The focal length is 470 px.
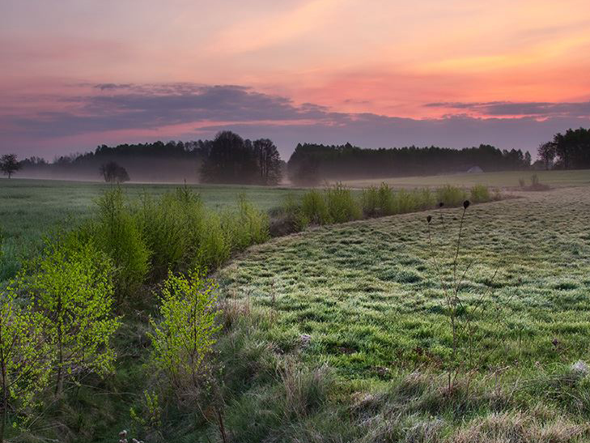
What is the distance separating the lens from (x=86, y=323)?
21.9 ft

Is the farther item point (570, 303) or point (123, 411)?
point (570, 303)

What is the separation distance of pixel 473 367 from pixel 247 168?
7287 centimetres

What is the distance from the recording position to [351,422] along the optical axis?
4.18 metres

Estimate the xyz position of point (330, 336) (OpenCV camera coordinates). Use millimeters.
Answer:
(543, 1770, 7200)

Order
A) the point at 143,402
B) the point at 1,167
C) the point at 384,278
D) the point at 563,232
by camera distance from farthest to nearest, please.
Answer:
the point at 1,167
the point at 563,232
the point at 384,278
the point at 143,402

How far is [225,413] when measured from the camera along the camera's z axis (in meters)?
5.27

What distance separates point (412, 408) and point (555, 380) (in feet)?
5.22

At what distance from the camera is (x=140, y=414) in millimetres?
6206

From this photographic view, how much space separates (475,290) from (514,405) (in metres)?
6.41

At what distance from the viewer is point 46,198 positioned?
117ft

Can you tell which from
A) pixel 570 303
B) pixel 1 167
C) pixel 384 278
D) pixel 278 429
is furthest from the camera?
pixel 1 167

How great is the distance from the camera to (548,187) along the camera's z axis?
46014 millimetres

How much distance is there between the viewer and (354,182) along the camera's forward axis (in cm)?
7003

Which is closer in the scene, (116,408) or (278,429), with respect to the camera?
(278,429)

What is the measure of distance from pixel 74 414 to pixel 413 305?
6.12 m

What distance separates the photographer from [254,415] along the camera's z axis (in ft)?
16.0

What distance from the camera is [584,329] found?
7.35 metres

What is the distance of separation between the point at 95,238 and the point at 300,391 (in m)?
6.37

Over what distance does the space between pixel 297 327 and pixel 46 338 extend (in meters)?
3.71

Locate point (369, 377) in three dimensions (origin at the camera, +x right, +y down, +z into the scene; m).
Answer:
(0.88, 1.87, 5.60)

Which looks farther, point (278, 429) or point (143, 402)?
point (143, 402)

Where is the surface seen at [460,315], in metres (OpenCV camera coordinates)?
(2.94, 1.67, 8.35)
